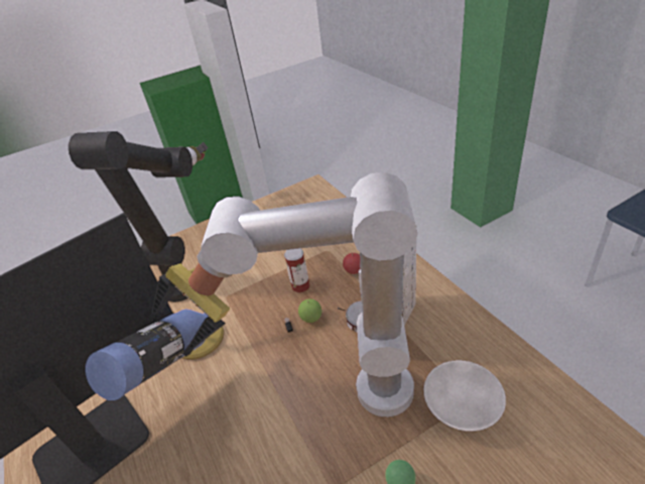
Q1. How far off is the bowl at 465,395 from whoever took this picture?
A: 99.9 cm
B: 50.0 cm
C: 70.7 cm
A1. A

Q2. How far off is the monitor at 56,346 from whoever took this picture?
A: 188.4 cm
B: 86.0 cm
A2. B

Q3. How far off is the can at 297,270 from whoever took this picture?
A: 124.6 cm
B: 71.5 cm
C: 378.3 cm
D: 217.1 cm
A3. A

